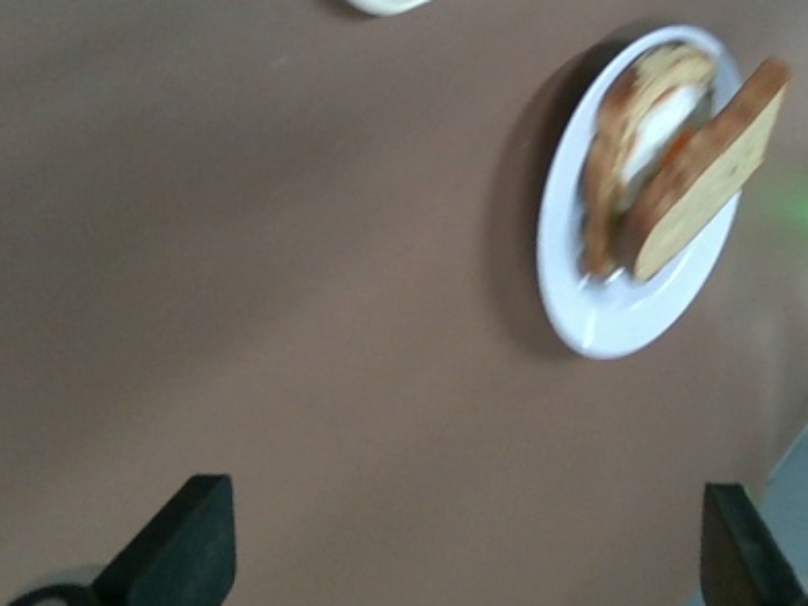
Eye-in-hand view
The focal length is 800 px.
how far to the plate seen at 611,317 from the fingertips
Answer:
Approximately 39.0 centimetres.
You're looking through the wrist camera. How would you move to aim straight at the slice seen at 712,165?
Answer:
Right 12.1 centimetres, up 7.0 centimetres.
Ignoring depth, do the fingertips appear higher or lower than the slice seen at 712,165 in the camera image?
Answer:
Lower.
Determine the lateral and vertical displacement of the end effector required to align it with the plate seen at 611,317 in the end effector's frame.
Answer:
Right 7.2 centimetres, down 3.5 centimetres.
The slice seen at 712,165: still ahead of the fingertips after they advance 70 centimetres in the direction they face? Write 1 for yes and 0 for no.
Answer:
0
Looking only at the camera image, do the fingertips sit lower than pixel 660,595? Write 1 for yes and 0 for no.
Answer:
0.
